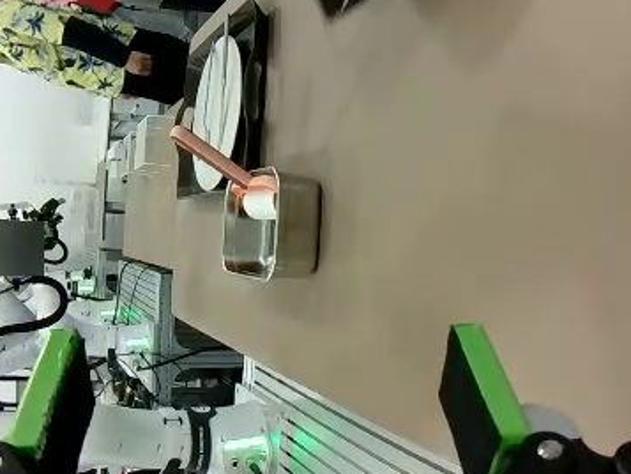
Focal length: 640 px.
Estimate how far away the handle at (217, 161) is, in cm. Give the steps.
Real size ≈ 10.8 cm
Endpoints: (171, 128), (248, 183)
Apparent size = sqrt((248 - 171)^2 + (183 - 128)^2) = 95 px
Depth = focal length * real size / apparent size = 640 * 10.8 / 95 = 72.8 cm
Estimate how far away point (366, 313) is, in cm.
59.7
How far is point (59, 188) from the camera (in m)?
4.844
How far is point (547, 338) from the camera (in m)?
0.384
